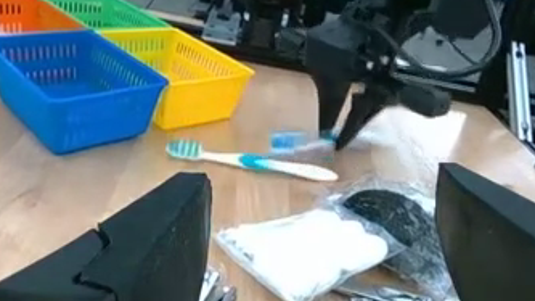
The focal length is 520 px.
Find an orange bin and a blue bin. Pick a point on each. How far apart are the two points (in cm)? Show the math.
Orange bin: at (20, 12), depth ≈ 64.6 cm
Blue bin: at (66, 68), depth ≈ 55.4 cm
Difference in the image plane ≈ 12.1 cm
Depth difference = 64.6 - 55.4 = 9.2 cm
Distance = sqrt(difference in the image plane^2 + depth difference^2) = sqrt(12.1^2 + 9.2^2) = 15.2 cm
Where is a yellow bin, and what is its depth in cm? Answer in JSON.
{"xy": [195, 95], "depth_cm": 50.8}
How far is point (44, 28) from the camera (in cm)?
63.9
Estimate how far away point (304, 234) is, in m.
0.364
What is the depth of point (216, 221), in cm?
39.7
